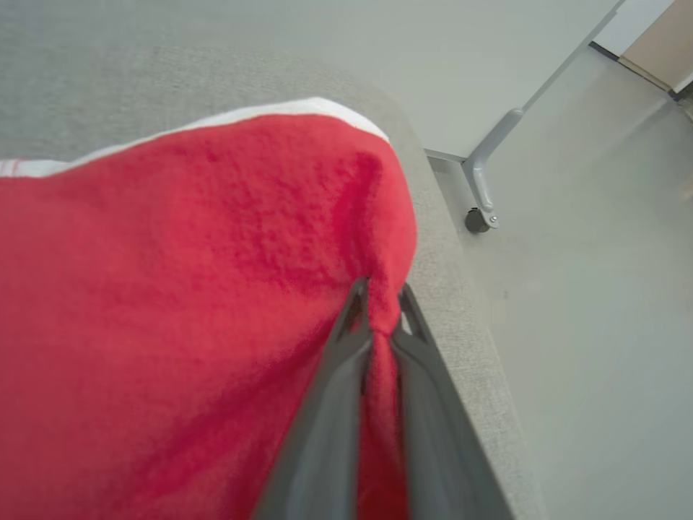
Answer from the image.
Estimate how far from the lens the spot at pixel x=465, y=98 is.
Its depth is about 28.3 in.
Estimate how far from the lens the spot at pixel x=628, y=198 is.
Its depth is about 56.5 in.
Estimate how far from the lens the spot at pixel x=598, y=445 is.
Its depth is about 29.9 in.
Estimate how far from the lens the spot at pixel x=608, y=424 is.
Its depth is about 31.4 in.
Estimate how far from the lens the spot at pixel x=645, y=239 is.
Its depth is about 51.9 in.
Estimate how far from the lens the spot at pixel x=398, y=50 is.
Its depth is about 24.0 in.
